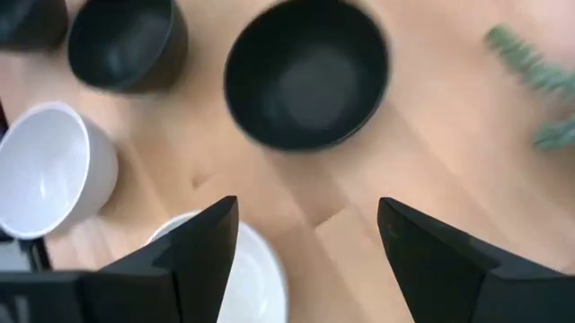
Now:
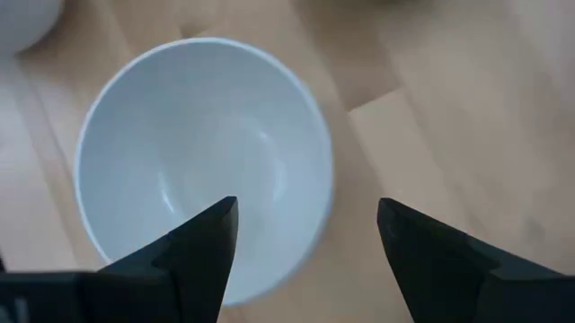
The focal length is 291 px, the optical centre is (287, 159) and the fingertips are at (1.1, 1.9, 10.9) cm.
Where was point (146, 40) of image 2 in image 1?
[173, 197]
